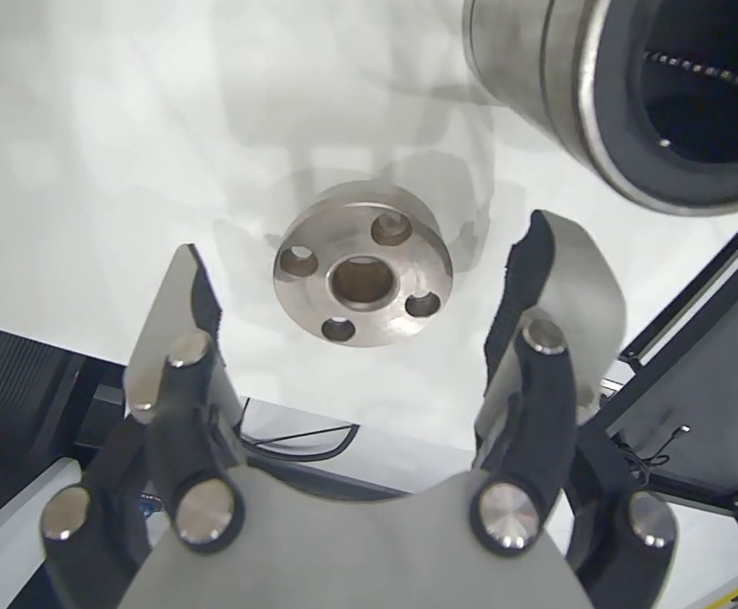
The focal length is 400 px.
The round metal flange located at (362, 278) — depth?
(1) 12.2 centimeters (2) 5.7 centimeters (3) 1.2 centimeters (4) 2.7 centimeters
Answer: 1
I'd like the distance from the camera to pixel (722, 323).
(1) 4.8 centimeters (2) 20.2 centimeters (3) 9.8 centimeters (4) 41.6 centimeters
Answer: 4
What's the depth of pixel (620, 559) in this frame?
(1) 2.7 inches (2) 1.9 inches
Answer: 1
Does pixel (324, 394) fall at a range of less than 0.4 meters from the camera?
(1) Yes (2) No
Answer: 1
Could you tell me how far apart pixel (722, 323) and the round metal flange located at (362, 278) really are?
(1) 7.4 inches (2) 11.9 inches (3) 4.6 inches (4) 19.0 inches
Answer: 4
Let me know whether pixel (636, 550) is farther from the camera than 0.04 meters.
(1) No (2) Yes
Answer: 2
